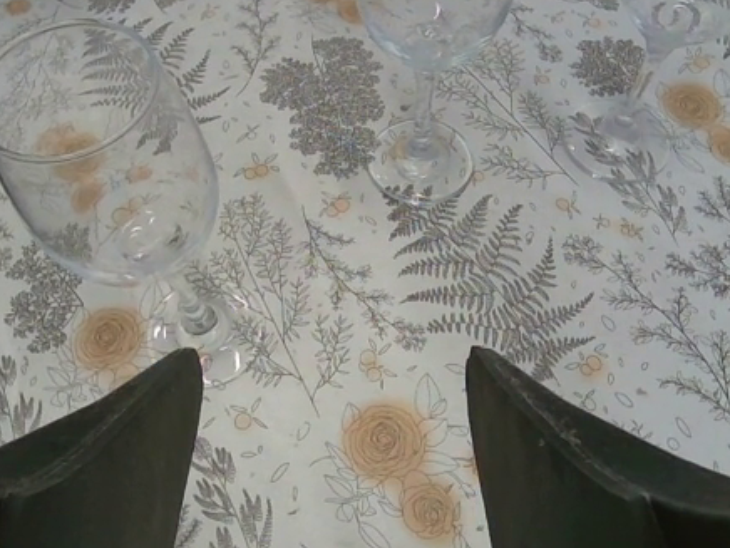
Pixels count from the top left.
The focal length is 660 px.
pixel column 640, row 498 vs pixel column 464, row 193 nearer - pixel column 640, row 498
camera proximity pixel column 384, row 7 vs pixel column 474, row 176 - pixel column 384, row 7
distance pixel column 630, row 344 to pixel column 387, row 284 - 0.141 m
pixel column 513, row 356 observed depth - 0.370 m
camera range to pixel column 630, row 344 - 0.372 m
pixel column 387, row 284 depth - 0.394 m
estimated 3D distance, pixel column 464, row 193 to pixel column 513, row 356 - 0.113 m
